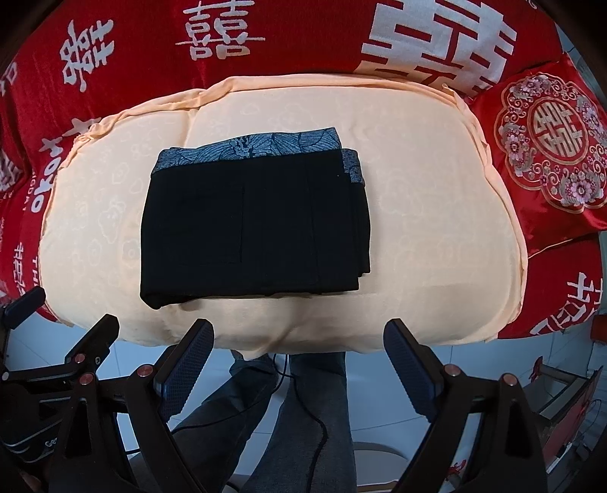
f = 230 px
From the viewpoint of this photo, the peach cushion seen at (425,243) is 31.3 centimeters away.
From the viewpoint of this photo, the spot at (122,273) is 33.4 centimeters away.
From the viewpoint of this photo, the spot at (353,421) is 77.1 centimeters away.
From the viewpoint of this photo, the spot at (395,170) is 32.9 centimeters away.
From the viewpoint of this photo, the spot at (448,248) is 31.1 centimeters away.
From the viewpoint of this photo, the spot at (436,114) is 35.5 centimeters away.
